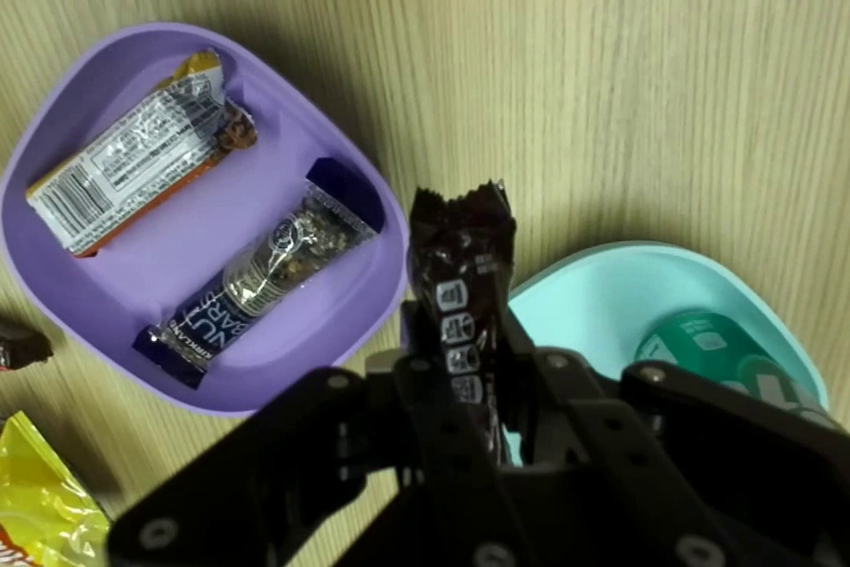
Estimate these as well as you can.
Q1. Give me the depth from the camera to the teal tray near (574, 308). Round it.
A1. roughly 31 cm

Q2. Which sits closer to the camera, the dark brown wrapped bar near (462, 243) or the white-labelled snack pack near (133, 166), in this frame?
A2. the dark brown wrapped bar

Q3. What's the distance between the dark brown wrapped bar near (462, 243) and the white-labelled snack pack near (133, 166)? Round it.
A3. roughly 18 cm

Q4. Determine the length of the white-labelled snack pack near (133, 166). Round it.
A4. roughly 11 cm

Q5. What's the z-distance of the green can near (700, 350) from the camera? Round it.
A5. roughly 27 cm

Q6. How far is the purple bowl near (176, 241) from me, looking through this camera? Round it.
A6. roughly 31 cm

